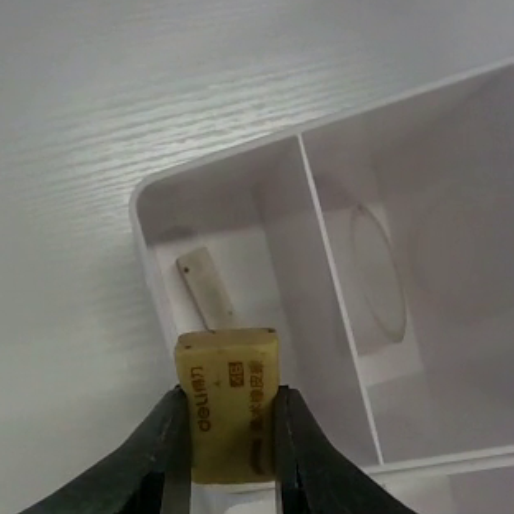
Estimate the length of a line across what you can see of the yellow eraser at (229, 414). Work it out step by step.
Actual size ≈ 3.5 cm
Endpoints: (225, 329), (233, 482)
Size in the image = sqrt((233 - 225)^2 + (482 - 329)^2) = 153 px
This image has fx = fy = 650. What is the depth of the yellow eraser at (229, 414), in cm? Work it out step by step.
Depth = focal length * actual size / size in the image = 650 * 3.5 / 153 = 14.9 cm
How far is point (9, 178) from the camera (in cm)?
24.6
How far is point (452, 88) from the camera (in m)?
0.163
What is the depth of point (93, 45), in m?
0.248
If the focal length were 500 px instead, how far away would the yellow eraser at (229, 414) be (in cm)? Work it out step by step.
Depth = focal length * actual size / size in the image = 500 * 3.5 / 153 = 11.4 cm
